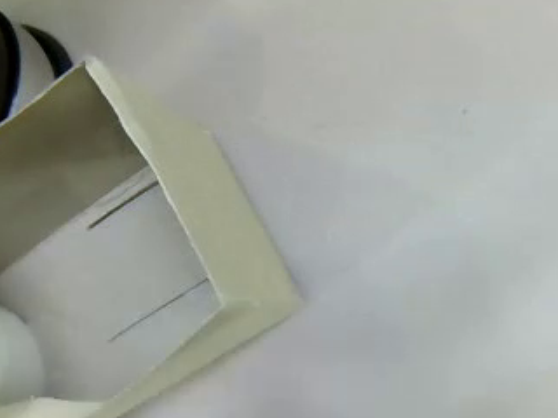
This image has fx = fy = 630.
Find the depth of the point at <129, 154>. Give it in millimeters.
It's about 249 mm away.
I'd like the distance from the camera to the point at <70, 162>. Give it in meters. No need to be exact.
Its depth is about 0.23 m.
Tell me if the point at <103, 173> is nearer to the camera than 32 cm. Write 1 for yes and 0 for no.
1
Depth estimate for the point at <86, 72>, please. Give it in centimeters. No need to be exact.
Its depth is about 18 cm.
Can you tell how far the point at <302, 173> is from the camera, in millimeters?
249 mm, roughly.
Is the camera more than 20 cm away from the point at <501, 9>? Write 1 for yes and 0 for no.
1
